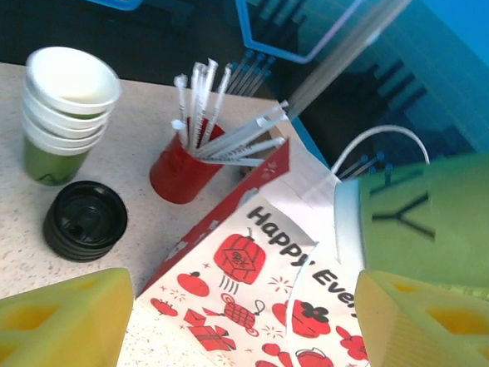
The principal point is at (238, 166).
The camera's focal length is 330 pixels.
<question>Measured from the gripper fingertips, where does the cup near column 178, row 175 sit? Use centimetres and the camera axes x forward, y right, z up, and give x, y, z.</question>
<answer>(38.9, -9.1, 2.2)</answer>
